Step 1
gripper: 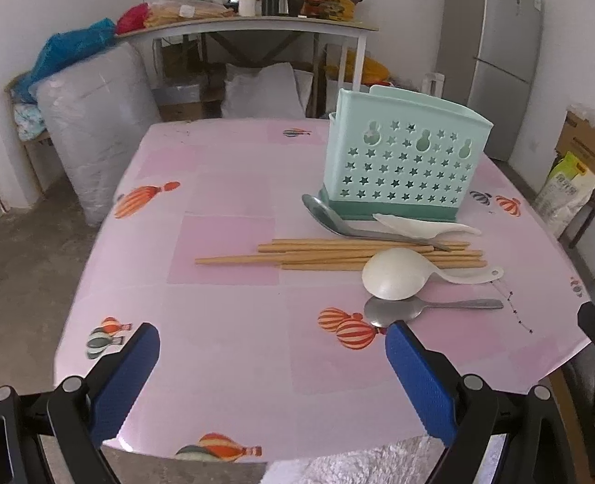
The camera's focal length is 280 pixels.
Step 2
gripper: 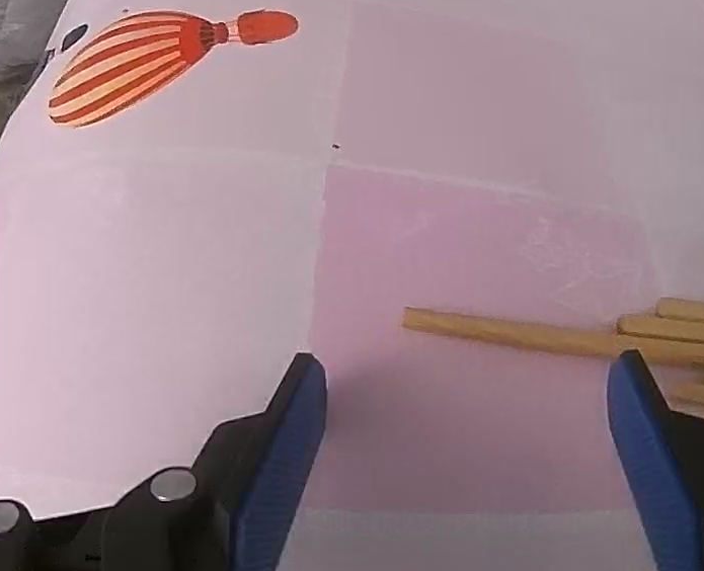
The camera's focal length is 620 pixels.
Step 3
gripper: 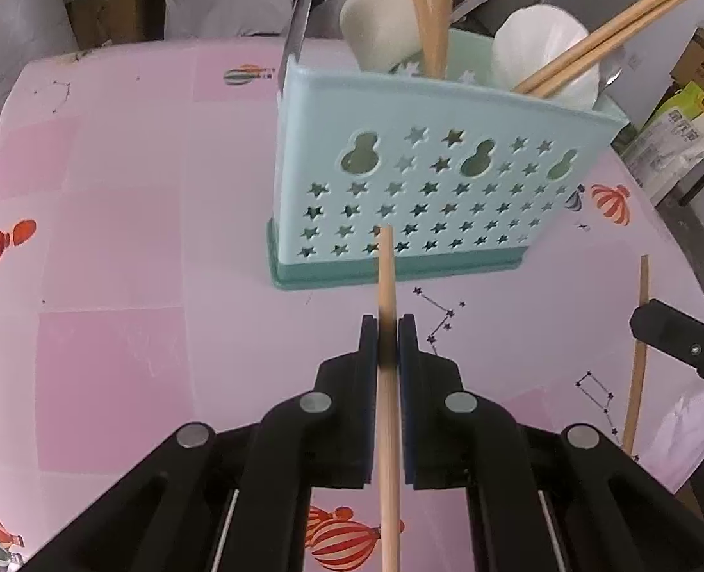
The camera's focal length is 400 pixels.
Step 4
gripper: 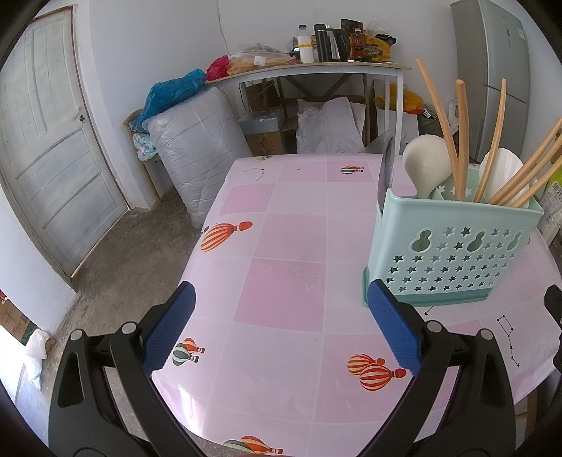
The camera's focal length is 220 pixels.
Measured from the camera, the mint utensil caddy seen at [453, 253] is 143 millimetres away.
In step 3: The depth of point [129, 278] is 213 millimetres.
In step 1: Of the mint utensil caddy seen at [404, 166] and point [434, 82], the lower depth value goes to the mint utensil caddy seen at [404, 166].
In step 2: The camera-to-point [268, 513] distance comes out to 88 millimetres.
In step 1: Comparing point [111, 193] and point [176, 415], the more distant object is point [111, 193].
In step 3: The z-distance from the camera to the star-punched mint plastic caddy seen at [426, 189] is 186 millimetres.
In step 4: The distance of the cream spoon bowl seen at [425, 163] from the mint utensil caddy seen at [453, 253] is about 85 millimetres.
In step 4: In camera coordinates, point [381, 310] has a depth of 89 millimetres.
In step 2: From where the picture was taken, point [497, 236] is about 163 millimetres away.
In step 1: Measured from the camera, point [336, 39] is 1732 millimetres away.
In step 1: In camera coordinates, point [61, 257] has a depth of 789 millimetres.
